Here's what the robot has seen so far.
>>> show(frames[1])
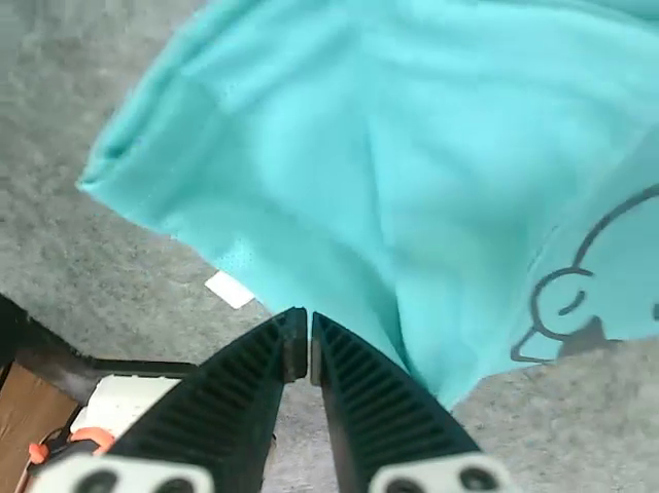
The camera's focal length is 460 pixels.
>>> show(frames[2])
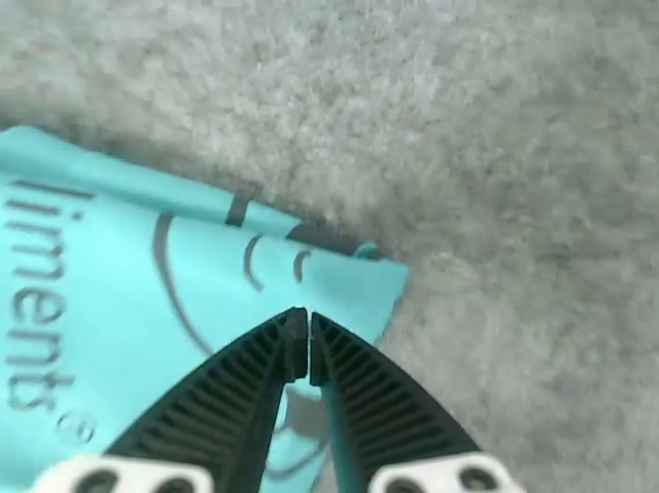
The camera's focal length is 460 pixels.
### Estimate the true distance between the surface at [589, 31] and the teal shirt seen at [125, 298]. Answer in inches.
6.0 inches.

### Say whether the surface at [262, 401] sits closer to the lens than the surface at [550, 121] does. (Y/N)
Y.

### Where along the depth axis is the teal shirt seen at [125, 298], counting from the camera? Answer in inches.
5.1 inches.

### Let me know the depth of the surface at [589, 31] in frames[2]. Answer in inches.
5.2 inches.

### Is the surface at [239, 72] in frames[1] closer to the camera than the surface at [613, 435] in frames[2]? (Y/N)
Y.

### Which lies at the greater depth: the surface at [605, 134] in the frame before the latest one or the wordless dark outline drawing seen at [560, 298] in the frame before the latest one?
The wordless dark outline drawing seen at [560, 298] in the frame before the latest one.

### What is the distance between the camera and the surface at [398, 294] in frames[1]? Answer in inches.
7.1 inches.

